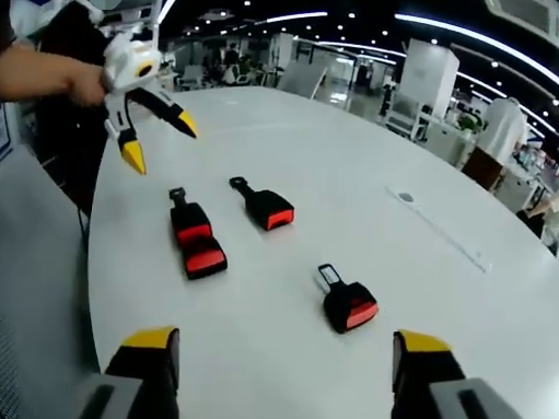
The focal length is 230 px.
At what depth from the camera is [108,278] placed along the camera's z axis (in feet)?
0.728

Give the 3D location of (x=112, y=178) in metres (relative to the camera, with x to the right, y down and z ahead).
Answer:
(-0.362, -0.076, 0.407)

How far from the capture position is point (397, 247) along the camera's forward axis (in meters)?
0.331

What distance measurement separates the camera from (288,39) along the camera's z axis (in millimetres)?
4908

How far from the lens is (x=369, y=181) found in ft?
1.670

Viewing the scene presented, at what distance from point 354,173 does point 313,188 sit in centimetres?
15.4

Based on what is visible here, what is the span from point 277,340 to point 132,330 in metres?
0.151

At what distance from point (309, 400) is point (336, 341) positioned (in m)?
0.070

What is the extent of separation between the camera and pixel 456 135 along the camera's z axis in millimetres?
2150

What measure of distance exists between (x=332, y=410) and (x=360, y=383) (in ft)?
0.132

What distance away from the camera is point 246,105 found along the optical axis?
103.7 centimetres

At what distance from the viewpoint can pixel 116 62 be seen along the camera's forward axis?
197mm

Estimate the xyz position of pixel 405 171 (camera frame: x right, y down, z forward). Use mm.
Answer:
(373, -121, 612)

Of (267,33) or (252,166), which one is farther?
(267,33)

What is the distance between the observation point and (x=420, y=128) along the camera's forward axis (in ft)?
8.634

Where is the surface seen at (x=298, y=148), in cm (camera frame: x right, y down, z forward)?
(5.1, -16.8, 61.6)

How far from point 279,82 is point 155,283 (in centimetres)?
187.4

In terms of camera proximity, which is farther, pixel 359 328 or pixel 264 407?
pixel 359 328

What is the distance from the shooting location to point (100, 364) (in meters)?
0.136

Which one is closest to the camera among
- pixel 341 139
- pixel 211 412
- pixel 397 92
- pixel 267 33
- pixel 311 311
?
pixel 211 412

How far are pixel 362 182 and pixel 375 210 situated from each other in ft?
0.351

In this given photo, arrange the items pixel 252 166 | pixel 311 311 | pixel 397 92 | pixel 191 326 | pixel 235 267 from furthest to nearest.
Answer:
pixel 397 92
pixel 252 166
pixel 235 267
pixel 311 311
pixel 191 326

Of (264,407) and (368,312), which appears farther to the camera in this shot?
(368,312)
